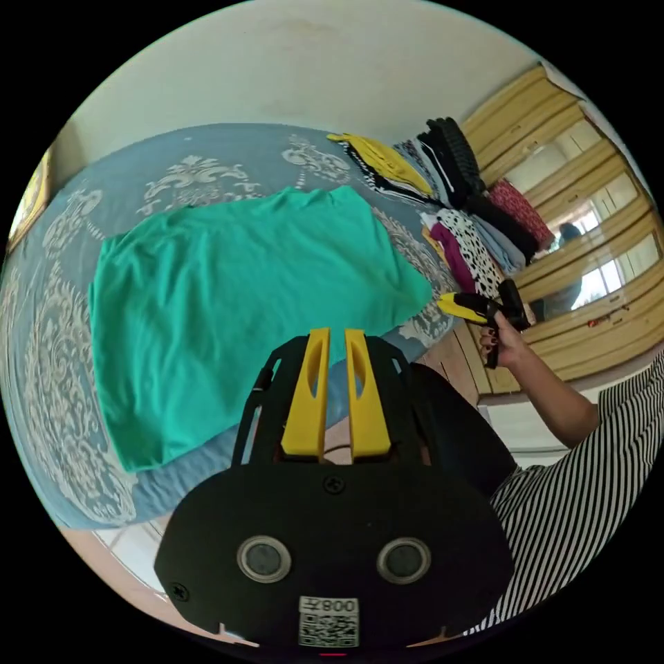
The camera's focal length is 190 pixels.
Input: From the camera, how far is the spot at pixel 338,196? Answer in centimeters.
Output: 40.6 centimeters
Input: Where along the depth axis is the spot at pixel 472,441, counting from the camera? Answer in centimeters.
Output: 25.7 centimeters
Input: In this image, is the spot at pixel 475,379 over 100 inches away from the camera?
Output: no
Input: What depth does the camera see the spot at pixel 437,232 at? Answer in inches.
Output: 21.3 inches
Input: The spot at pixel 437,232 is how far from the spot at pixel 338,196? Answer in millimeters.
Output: 364 millimeters
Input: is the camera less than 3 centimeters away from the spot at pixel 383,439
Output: no
